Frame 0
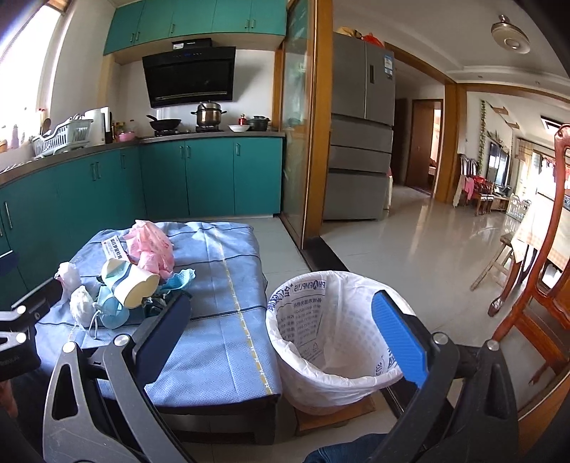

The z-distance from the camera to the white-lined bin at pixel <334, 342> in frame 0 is 0.50 metres.
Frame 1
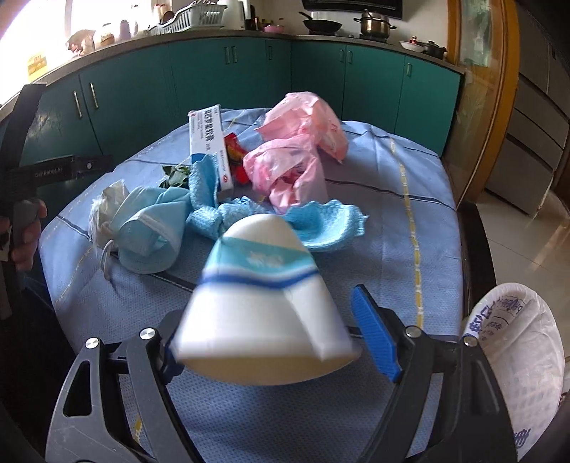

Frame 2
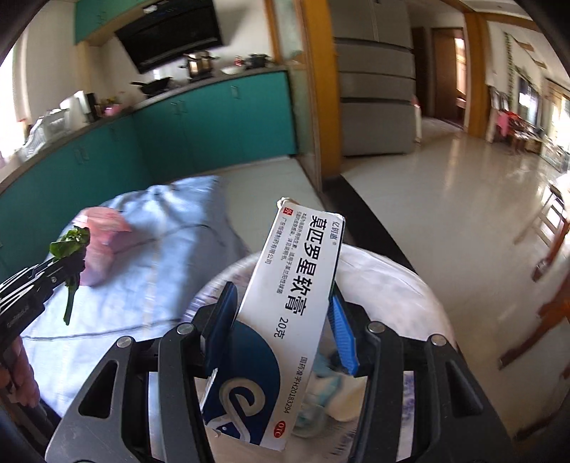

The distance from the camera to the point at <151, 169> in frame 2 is 1.61 metres.
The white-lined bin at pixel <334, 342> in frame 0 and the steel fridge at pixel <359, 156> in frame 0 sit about 1.74 metres from each other.
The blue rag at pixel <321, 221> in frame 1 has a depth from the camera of 0.16 metres.
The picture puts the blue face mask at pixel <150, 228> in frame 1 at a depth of 0.13 metres.
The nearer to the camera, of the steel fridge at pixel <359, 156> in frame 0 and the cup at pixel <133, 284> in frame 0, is the cup.
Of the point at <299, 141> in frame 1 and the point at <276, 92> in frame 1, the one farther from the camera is the point at <276, 92> in frame 1.
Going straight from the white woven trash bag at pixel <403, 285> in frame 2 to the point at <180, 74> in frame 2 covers 2.33 metres.
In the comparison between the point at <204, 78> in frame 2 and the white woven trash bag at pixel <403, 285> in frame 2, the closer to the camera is the white woven trash bag at pixel <403, 285> in frame 2.
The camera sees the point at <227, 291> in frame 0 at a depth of 0.39 metres.
